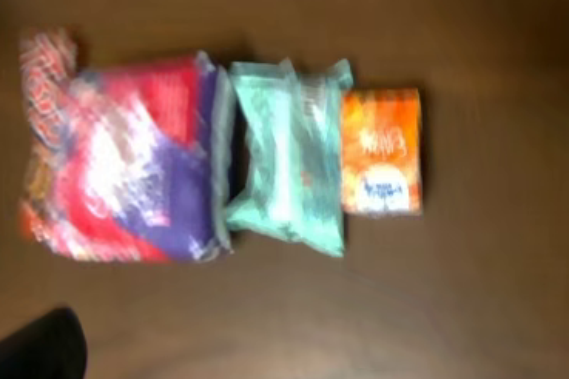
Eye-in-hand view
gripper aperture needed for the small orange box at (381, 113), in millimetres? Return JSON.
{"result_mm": 50}
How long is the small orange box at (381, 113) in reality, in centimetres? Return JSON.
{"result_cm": 8.0}
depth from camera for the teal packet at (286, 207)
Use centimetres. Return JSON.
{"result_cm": 32.3}
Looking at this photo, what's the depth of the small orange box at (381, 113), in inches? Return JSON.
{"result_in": 12.7}
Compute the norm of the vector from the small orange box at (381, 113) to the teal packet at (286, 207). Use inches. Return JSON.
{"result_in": 3.4}
